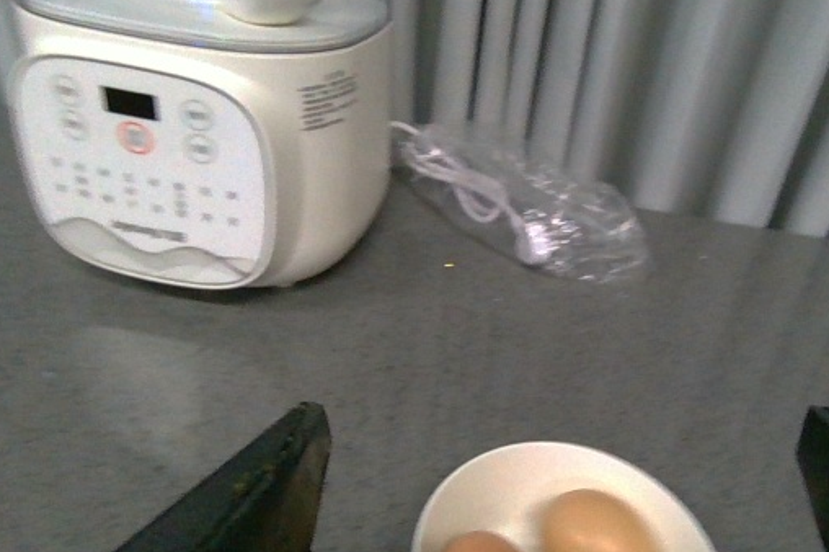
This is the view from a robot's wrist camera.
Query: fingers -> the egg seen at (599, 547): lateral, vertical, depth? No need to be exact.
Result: 3 cm to the right; 16 cm down; 10 cm forward.
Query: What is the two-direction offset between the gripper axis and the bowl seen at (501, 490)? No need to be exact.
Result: 1 cm to the left; 16 cm down.
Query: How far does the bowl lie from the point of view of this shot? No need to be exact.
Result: 29 cm.
